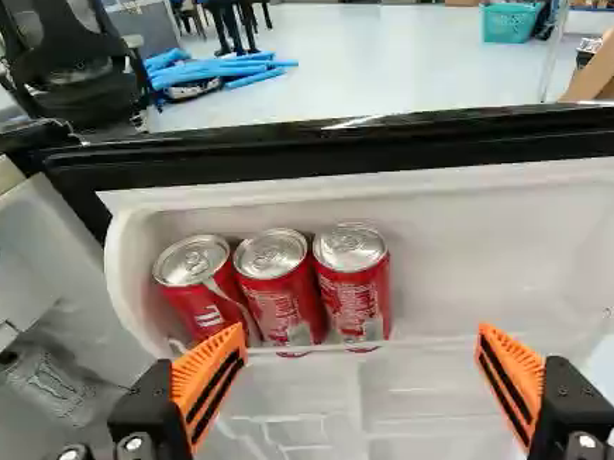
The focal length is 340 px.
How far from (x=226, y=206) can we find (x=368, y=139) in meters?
0.11

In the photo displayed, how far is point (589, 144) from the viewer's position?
0.20 m

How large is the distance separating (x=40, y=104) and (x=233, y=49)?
8.241 feet

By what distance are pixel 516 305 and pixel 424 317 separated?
8.6cm

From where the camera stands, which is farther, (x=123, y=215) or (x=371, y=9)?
(x=371, y=9)

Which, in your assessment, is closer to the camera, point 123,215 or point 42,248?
point 123,215

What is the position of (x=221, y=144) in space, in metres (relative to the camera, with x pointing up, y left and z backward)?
(0.056, 0.055, -0.240)

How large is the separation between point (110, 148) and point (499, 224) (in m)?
0.28

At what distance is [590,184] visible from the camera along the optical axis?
21.6 centimetres

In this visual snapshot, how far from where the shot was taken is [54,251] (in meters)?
0.32

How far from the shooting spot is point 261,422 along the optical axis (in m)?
0.36

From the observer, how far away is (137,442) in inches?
4.35

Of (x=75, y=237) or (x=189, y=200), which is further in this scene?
(x=75, y=237)

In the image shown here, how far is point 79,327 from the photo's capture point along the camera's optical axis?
1.374 feet

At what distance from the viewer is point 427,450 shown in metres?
0.48

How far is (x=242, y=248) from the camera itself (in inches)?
10.01

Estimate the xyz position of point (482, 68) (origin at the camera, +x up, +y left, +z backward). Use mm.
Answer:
(1397, -1511, -2843)

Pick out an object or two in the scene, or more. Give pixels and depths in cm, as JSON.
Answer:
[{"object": "white door", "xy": [527, 227], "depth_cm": 24.5}, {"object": "red metal can", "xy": [355, 286], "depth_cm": 22.5}]
